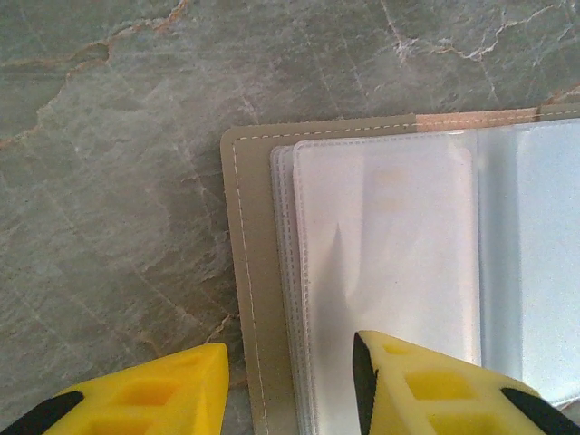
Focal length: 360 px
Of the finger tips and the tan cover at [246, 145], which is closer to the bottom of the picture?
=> the finger tips
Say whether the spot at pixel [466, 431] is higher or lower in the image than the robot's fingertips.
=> lower
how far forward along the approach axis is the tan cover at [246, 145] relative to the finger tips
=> 0.029 m
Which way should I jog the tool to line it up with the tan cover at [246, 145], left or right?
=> left
